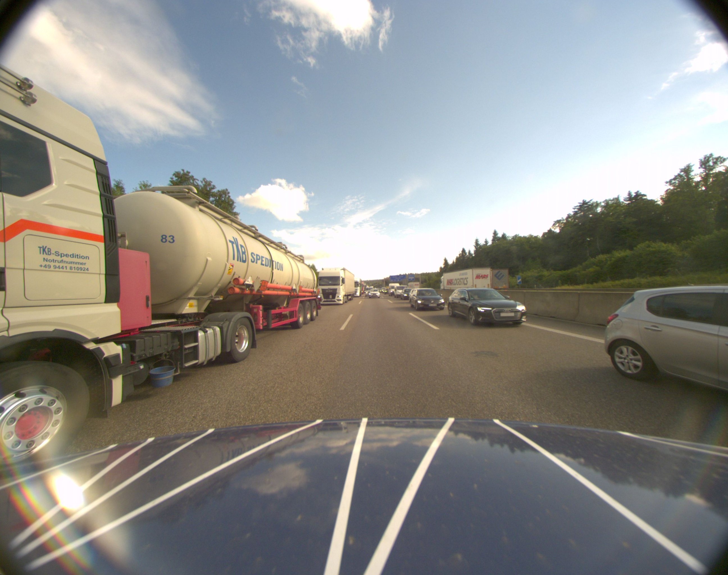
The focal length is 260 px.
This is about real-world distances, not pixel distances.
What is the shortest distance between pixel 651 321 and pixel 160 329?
8.02 metres

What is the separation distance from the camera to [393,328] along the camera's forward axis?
1056cm

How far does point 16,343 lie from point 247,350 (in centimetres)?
403

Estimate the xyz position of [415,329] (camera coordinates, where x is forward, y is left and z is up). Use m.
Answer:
(10.18, -2.00, -1.57)

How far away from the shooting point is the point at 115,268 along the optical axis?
3146 mm

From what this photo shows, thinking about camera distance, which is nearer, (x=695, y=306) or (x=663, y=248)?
(x=695, y=306)

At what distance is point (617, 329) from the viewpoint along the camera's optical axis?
4195mm

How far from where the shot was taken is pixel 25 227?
2.21 meters

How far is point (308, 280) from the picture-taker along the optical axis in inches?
506

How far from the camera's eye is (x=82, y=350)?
259 cm

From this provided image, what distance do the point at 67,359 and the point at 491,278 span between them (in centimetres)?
3662

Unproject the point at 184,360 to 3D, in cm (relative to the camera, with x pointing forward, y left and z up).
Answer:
(416, 294, -114)

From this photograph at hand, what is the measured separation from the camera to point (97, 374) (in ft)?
8.89

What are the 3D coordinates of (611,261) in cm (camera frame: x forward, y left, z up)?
(4094, -3947, 463)

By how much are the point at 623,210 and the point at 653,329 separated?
353 ft

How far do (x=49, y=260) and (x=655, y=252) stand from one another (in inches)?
1995

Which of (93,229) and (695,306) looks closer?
(93,229)

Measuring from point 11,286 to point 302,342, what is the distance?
6.69 m

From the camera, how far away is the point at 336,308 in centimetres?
2266

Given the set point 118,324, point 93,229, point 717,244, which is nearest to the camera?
point 93,229

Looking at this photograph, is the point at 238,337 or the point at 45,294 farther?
the point at 238,337

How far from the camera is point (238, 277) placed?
611cm

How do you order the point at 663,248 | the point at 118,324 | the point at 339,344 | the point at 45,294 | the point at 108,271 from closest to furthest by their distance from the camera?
1. the point at 45,294
2. the point at 108,271
3. the point at 118,324
4. the point at 339,344
5. the point at 663,248
